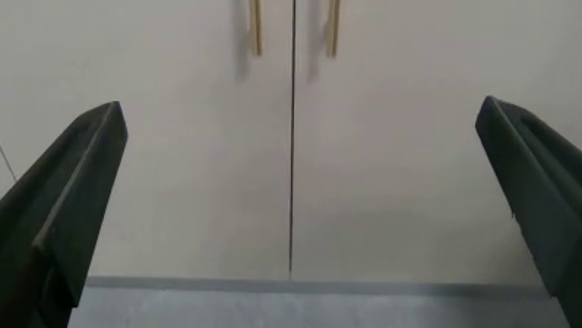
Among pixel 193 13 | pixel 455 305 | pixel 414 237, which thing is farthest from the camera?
pixel 455 305

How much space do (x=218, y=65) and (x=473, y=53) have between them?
0.261 meters

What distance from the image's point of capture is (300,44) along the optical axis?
48.3cm

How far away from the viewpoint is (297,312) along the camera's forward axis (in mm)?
844

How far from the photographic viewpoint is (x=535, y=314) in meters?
0.854

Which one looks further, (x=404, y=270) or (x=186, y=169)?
(x=404, y=270)

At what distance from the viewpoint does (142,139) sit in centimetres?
56.6

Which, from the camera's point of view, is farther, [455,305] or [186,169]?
[455,305]

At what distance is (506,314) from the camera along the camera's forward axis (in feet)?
2.796

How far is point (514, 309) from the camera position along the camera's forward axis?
85.7 cm

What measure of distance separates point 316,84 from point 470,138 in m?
0.198

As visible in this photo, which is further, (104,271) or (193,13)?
(104,271)

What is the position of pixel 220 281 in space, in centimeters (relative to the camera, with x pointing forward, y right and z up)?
(84.4, -12.5, -20.4)

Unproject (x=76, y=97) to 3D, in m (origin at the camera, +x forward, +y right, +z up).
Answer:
(0.520, -0.239, 0.074)

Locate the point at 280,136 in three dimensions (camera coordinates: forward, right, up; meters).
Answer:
(0.568, -0.014, 0.032)

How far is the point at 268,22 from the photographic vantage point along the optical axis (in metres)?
0.465

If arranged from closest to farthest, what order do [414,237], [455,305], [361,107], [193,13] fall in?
1. [193,13]
2. [361,107]
3. [414,237]
4. [455,305]

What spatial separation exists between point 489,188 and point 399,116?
6.98 inches

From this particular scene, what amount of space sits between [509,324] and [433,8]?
0.612 m

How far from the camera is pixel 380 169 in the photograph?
0.606m

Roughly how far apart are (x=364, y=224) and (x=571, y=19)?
1.157 feet

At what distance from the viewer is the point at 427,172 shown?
2.002 feet

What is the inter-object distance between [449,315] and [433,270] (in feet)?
0.469
